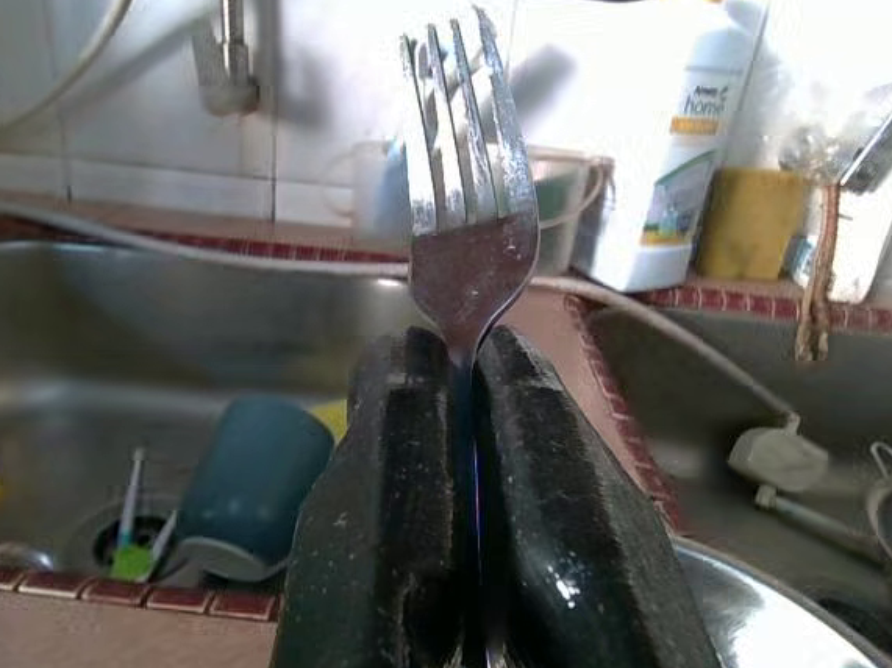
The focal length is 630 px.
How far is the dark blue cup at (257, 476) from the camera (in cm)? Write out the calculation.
Real size: about 11.1 cm
Edge pixels: (215, 573), (290, 403)
Apparent size = sqrt((290 - 215)^2 + (573 - 403)^2) = 186 px
Depth = focal length * real size / apparent size = 630 * 11.1 / 186 = 37.6 cm
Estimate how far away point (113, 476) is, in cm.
48.0
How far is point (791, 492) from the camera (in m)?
0.50
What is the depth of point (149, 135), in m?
0.55
